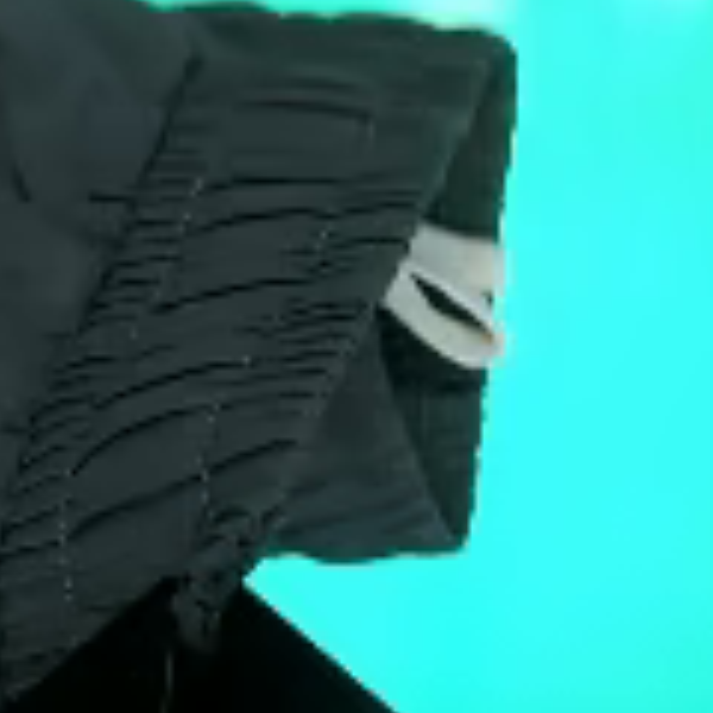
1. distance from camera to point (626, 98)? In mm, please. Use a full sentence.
In camera coordinates, point (626, 98) has a depth of 340 mm.
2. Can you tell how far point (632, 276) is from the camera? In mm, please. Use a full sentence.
From the look of it, point (632, 276) is 344 mm from the camera.
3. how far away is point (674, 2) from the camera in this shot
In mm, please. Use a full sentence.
In camera coordinates, point (674, 2) has a depth of 337 mm.
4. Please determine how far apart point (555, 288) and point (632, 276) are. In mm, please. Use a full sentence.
Measured in 3D, the distance from point (555, 288) to point (632, 276) is 18 mm.
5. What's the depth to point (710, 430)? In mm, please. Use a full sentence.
Relative to the camera, point (710, 430) sits at a depth of 346 mm.
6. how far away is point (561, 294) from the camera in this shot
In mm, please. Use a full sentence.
The distance from the camera to point (561, 294) is 345 mm.
